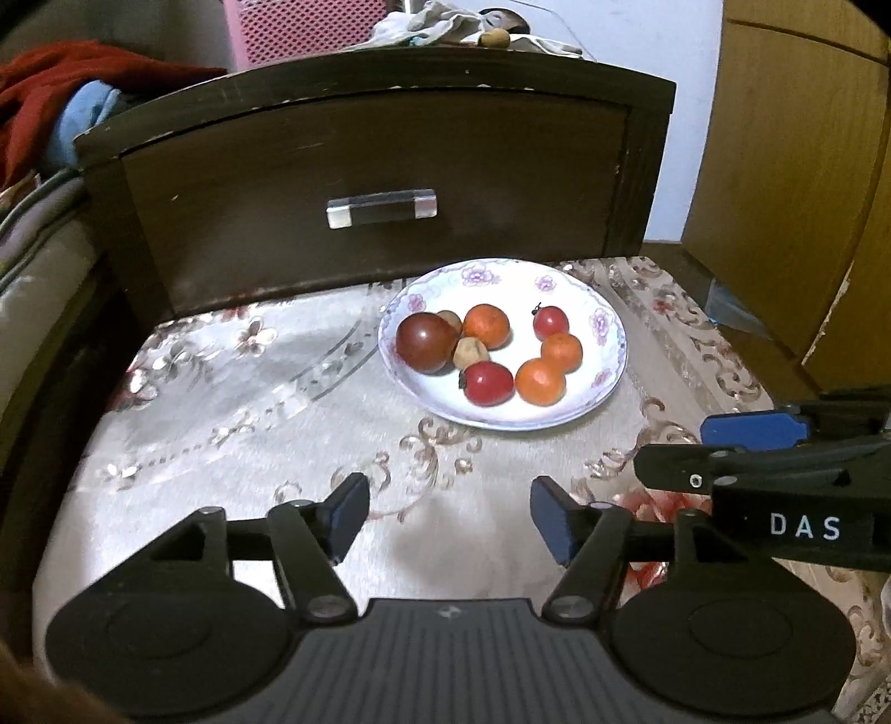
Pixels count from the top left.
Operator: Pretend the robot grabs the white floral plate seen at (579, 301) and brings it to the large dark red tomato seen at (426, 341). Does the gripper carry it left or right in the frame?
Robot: left
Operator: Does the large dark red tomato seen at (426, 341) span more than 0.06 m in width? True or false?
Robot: false
